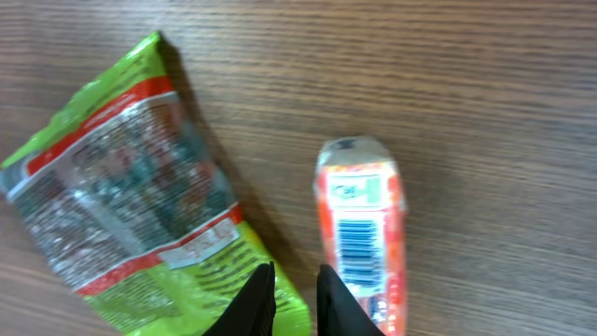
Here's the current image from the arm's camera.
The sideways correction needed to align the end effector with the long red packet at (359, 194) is 0.8 in to the right.
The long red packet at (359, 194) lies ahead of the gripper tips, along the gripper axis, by 0.4 in.
